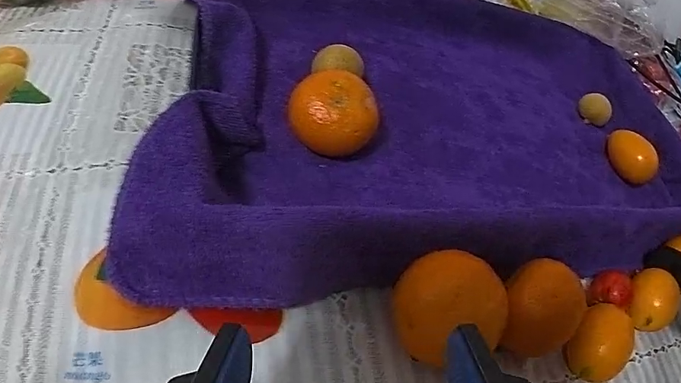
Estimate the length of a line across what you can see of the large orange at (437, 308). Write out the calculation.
Real size ≈ 4.2 cm
Opposite edges: (393, 324), (505, 286)
Size in the image = √((505 − 393)² + (324 − 286)²) = 118 px
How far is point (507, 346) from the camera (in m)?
0.172
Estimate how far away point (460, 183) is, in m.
0.234
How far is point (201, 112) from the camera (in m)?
0.178
